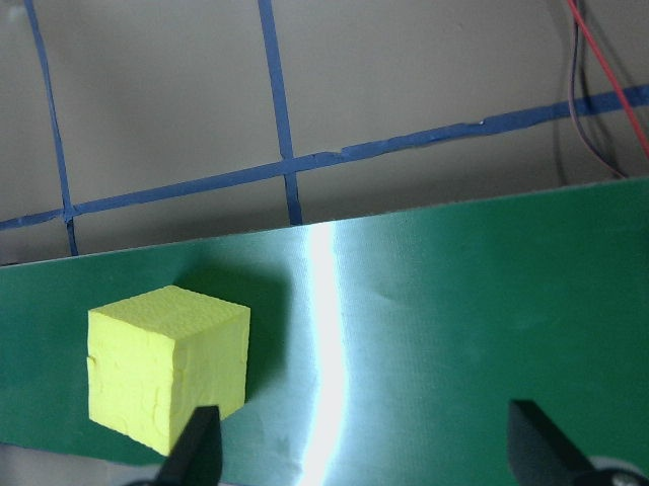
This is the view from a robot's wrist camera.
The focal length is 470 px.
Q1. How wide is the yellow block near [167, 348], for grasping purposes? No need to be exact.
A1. about 8 centimeters

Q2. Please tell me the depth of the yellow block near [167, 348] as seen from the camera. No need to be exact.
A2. about 22 centimeters

